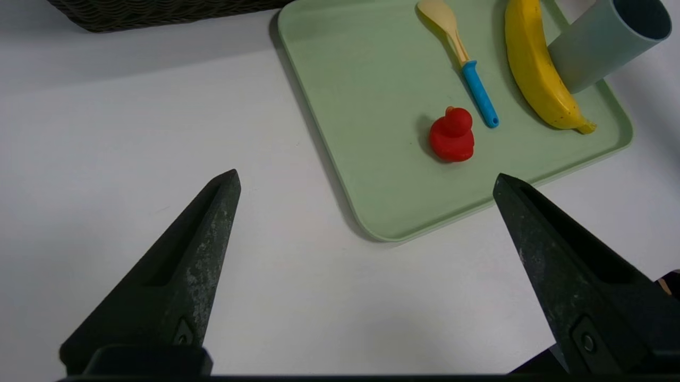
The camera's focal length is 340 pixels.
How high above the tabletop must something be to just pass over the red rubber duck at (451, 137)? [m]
Around 0.043 m.
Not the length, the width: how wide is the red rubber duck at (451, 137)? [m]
Around 0.042 m.
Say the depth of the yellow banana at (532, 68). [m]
Around 0.376 m.
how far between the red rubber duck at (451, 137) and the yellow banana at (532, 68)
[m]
Around 0.142 m.
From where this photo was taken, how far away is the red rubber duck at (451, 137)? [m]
Around 0.331 m.
